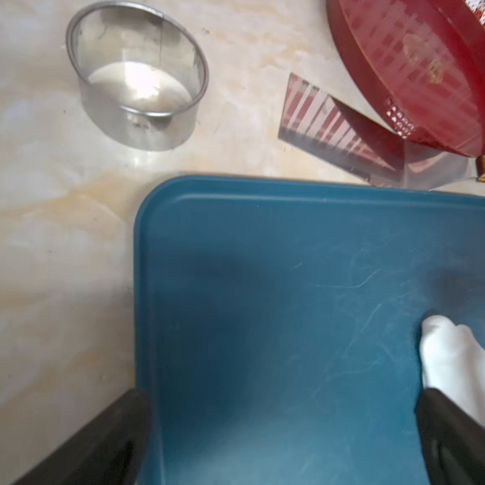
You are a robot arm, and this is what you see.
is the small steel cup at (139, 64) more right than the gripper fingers No.
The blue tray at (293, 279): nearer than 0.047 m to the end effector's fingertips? No.
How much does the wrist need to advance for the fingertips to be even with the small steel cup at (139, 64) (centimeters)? 16.3 cm.
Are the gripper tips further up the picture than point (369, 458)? Yes.
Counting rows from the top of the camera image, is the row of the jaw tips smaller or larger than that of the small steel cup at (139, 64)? Larger.
